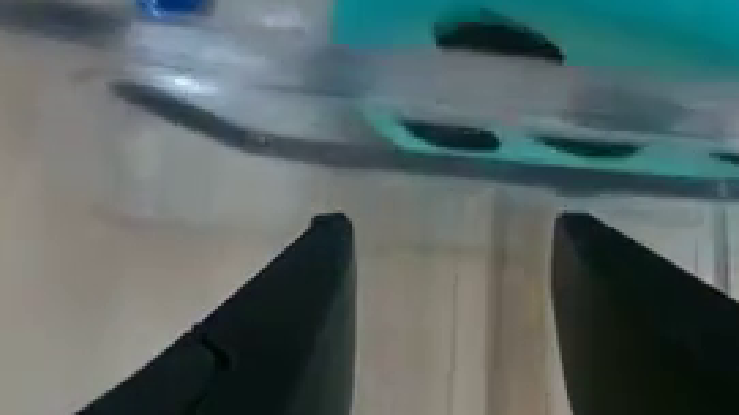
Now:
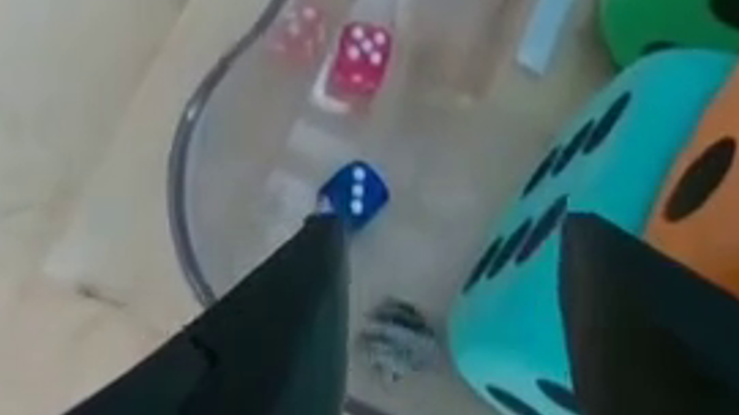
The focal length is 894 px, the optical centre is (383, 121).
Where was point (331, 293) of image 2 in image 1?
on the gripper
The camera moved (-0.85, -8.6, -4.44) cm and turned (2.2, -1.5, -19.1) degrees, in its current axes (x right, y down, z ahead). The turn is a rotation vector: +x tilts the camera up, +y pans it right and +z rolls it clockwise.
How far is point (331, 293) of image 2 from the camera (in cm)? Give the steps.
Match in image 1: it moves with the camera, so can't triangulate
Depth ≈ 8.7 cm
